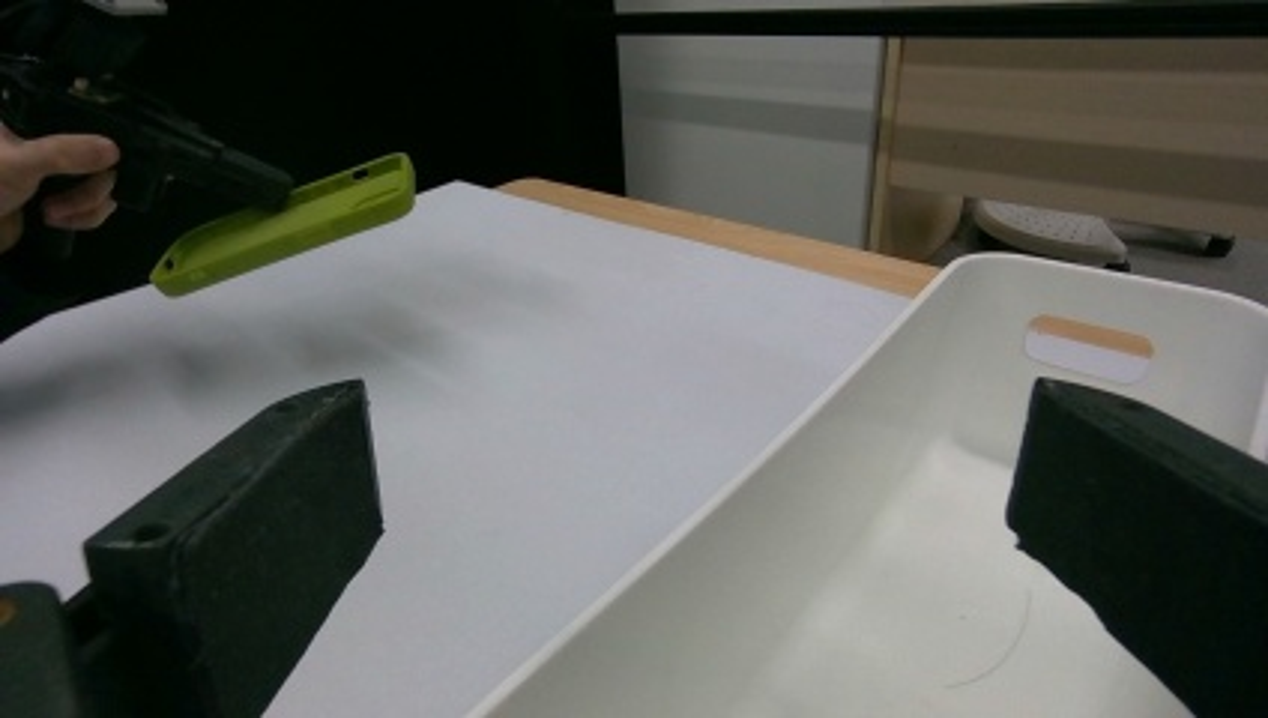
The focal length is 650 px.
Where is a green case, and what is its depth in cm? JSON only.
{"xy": [354, 201], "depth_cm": 37.8}
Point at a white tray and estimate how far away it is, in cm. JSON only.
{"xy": [841, 596], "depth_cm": 23.6}
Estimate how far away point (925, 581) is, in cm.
23.8
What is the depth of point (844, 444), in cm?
20.6
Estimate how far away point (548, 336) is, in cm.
42.4
